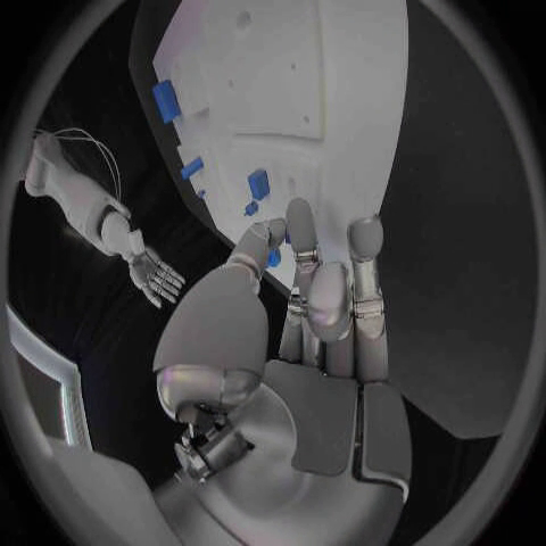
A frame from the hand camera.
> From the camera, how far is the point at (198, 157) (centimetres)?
20.2 cm from the camera.
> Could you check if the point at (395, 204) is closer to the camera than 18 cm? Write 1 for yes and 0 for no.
1
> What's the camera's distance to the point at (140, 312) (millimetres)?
Around 858 mm.
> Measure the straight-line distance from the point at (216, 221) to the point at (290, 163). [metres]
Roughly 0.319 m in a straight line.
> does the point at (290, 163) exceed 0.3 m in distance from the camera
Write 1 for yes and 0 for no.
0
